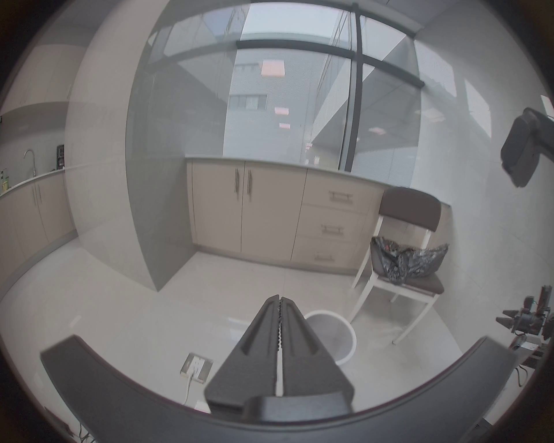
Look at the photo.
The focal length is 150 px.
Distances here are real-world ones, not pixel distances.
Operator: Any idea how far pixel (381, 260) is from pixel (267, 242)?
Robot: 0.708 meters
Operator: Could you estimate how far pixel (267, 242) is from the camera?
Robot: 1.036 meters
Operator: Compute the depth difference, pixel (280, 106) minus pixel (344, 172).
Robot: 0.351 meters
Operator: Camera distance of pixel (258, 211)?
Robot: 0.956 meters
